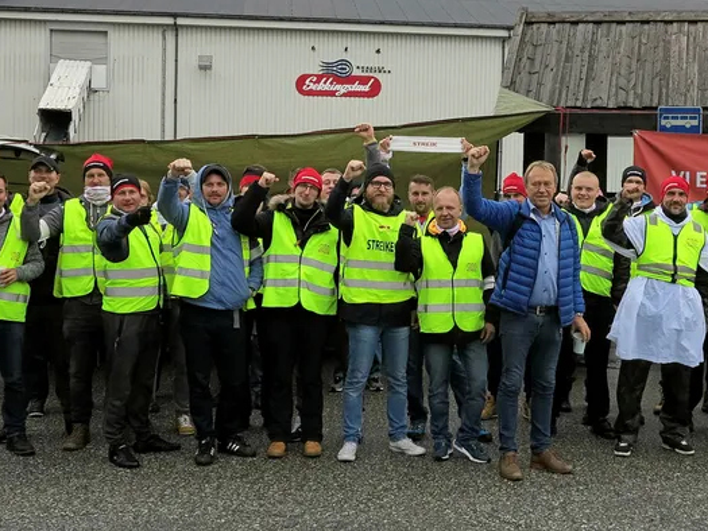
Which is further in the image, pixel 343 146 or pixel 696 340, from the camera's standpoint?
pixel 343 146

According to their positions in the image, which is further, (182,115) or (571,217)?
(182,115)

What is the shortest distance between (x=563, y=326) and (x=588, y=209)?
1307mm

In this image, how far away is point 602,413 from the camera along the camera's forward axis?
22.2ft

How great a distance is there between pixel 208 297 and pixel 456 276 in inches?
60.5

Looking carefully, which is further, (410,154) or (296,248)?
(410,154)

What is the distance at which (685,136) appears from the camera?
8912 millimetres

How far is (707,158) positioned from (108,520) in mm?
6339

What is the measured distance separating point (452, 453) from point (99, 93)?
22.1m

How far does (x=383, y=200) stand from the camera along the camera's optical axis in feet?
20.2

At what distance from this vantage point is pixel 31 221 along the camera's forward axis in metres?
6.40

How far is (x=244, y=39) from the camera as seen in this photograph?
87.2 ft

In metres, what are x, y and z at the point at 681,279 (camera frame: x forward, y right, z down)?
(6.24, 2.15, 0.10)

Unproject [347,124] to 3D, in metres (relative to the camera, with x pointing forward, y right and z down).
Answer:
(26.50, -0.17, -3.80)

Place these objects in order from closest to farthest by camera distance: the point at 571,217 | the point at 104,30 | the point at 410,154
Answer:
the point at 571,217, the point at 410,154, the point at 104,30

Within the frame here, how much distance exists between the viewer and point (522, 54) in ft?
34.3

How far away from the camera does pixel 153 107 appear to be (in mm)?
26654

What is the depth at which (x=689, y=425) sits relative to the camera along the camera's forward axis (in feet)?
22.0

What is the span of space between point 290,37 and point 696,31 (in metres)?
17.7

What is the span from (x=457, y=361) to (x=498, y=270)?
857mm

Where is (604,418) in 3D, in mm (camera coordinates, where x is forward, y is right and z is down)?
(6749, 1758, 1078)

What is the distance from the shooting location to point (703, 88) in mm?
9474

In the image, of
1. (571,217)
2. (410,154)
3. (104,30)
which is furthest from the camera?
(104,30)
